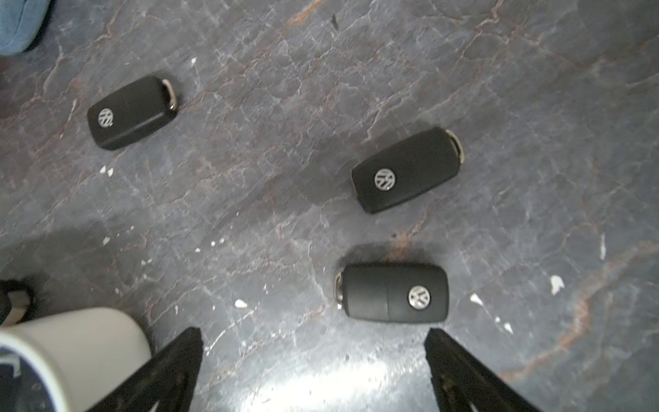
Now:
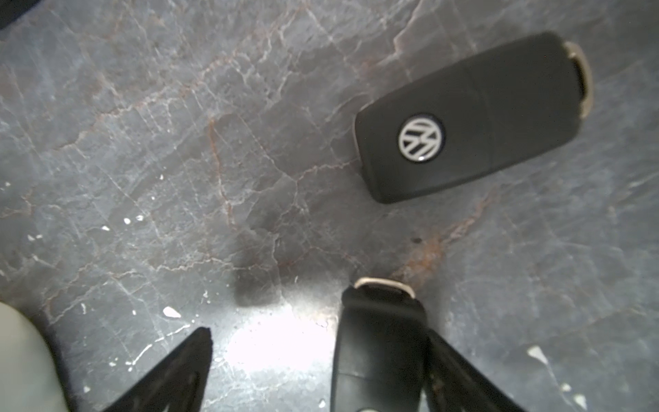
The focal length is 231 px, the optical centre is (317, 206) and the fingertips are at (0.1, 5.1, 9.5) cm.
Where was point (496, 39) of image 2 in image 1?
[417, 128]
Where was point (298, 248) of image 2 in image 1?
[324, 249]
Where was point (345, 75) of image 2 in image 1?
[343, 149]
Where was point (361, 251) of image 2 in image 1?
[363, 246]
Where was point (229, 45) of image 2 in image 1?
[279, 138]
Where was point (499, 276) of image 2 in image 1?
[444, 252]
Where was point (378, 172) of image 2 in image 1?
[366, 198]
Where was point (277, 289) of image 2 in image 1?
[312, 277]
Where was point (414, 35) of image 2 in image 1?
[377, 128]
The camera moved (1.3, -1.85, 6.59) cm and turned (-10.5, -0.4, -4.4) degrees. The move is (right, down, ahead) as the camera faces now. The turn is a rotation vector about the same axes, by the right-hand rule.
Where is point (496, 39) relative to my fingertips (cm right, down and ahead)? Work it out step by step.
In image 1: (417, 128)
Lens distortion: small
Corrected for the turn = (417, 128) rotated by (10.5, 0.4, 4.4) degrees = (435, 86)
Parallax in x = 435 - 496 = -61 px
Pixels from centre = 435 - 317 = 118 px
Depth = (focal length * move right - pixels from centre * move ahead) / parallax = (231 * 1.3 - 118 * 6.59) / (-61) = (300.3 - 777.62) / (-61) = -477.32 / (-61) = 7.8 cm
Right of the camera ~ 6.1 cm
Down from the camera ~ -5.3 cm
From the fingertips = (right, down, depth) - fingertips = (6.1, -5.3, 7.8) - (0.1, 5.1, 9.5) = (6.0, -10.4, -1.7) cm
Between the fingers? no
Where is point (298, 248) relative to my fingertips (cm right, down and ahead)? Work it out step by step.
In image 1: (324, 249)
Lens distortion: small
Corrected for the turn = (324, 249) rotated by (10.5, 0.4, 4.4) degrees = (324, 207)
Parallax in y = 207 - 248 = -41 px
Pixels from centre = 207 - 206 = 1 px
Depth = (focal length * move down - pixels from centre * move ahead) / parallax = (231 * (-1.85) - 1 * 6.59) / (-41) = (-427.35 - 6.59) / (-41) = -433.94 / (-41) = 10.6 cm
Right of the camera = (x - centre x) * depth / focal length = (298 - 317) * 10.6 / 231 = -0.9 cm
Down from the camera = (y - centre y) * depth / focal length = (248 - 206) * 10.6 / 231 = 1.9 cm
From the fingertips = (right, down, depth) - fingertips = (-0.9, 1.9, 10.6) - (0.1, 5.1, 9.5) = (-1.0, -3.2, 1.1) cm
Between the fingers? no
